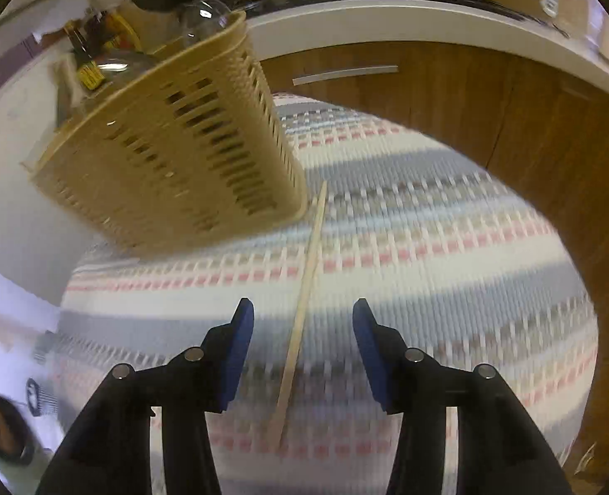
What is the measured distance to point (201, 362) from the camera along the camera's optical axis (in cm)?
7.3

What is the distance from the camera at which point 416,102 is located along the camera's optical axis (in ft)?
1.096

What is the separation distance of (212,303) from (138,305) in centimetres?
8.2

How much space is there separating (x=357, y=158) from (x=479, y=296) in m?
0.145

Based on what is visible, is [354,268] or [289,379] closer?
[289,379]

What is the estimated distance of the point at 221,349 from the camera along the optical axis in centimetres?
8.1

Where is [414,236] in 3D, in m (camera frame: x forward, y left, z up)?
(0.161, -0.074, 0.007)

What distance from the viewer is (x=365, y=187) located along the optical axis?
18.7 centimetres

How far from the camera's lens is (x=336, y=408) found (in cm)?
11.8

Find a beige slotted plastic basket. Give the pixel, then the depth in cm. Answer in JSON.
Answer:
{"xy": [173, 149], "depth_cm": 13.4}

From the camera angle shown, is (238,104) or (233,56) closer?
(233,56)

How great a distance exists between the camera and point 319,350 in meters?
0.139

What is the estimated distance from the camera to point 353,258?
6.45 inches

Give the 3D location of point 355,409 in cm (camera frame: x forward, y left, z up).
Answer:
(11.6, -2.7, -8.7)

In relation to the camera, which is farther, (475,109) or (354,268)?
(475,109)

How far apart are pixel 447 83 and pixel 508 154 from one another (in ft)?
0.863

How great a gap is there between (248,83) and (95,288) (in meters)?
0.272

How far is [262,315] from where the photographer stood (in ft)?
0.530
